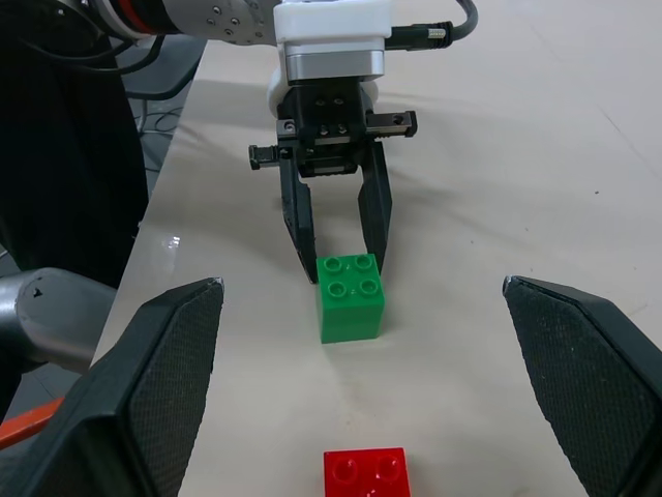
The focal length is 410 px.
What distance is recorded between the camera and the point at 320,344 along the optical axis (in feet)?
0.701

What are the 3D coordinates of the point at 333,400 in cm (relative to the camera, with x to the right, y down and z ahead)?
(0.4, 7.3, 19.5)

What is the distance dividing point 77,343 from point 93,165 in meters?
0.361

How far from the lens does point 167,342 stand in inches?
2.69

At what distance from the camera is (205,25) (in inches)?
10.25

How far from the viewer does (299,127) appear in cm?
21.6

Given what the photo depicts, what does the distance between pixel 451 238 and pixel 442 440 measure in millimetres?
124

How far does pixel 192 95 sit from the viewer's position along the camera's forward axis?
14.94 inches

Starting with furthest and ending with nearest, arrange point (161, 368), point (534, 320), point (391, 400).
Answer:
point (391, 400) > point (534, 320) > point (161, 368)

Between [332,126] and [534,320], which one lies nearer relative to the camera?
[534,320]

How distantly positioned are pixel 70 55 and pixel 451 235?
0.975ft

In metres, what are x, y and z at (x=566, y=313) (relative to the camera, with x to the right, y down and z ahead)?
(0.046, 0.012, 0.077)

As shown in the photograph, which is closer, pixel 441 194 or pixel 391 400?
pixel 391 400

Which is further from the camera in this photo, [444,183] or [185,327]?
[444,183]

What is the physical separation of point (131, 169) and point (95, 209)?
0.357 feet

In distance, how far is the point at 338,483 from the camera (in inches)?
5.72

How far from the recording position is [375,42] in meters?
0.172

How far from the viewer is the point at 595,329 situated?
70 mm

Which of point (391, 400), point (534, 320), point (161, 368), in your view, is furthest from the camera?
point (391, 400)

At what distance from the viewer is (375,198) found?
226mm

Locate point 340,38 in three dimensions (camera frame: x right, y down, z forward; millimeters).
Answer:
(6, -86, 167)

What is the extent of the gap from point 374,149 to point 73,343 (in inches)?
12.45

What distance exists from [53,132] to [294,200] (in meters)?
0.479
